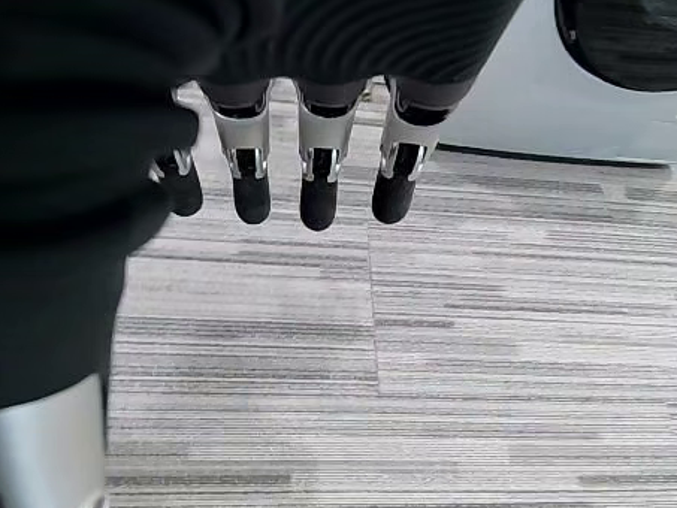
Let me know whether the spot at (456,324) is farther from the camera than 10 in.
yes
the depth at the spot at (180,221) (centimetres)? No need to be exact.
74
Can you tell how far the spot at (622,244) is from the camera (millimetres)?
891
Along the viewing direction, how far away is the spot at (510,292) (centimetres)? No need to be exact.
80
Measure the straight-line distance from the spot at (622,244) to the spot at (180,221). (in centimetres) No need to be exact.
77
